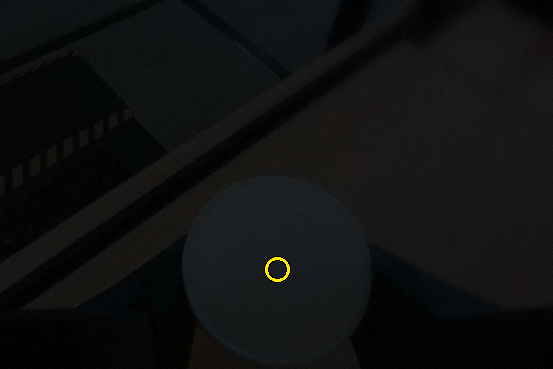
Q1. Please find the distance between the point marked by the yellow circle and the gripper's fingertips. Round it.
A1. roughly 3 cm

